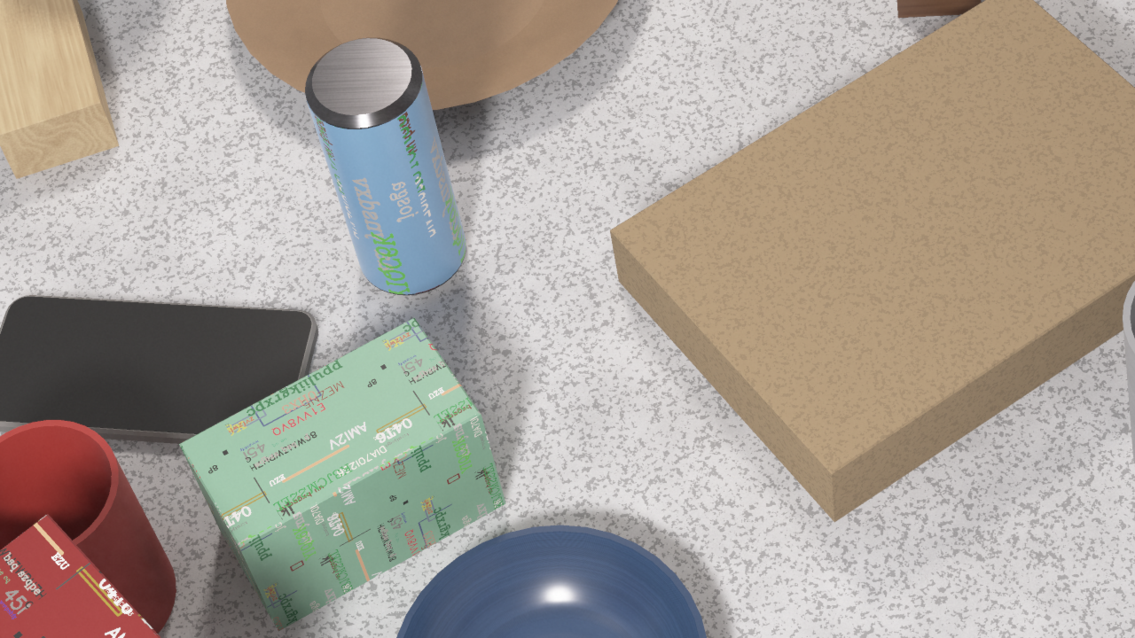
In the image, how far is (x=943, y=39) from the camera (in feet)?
3.779

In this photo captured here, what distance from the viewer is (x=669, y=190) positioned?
1.172 m

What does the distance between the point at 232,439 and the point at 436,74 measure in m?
0.278

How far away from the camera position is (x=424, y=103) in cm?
106.5

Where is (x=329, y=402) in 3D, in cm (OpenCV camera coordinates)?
(-10.3, 3.6, 103.1)

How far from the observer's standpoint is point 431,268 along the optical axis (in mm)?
1138

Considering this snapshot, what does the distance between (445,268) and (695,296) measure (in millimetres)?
133

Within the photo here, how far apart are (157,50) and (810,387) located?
43.0 centimetres

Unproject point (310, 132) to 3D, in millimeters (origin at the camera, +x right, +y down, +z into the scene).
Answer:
(-131, -96, 1223)

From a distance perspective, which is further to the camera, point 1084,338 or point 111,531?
point 1084,338

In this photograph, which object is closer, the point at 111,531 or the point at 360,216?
the point at 111,531

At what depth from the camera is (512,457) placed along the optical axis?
109.4 centimetres

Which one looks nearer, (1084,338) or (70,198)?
(1084,338)

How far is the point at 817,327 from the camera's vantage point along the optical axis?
3.490ft

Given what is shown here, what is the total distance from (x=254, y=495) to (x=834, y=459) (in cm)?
24.7

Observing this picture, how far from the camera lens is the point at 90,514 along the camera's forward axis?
3.536 ft

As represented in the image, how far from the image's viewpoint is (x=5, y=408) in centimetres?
113.5
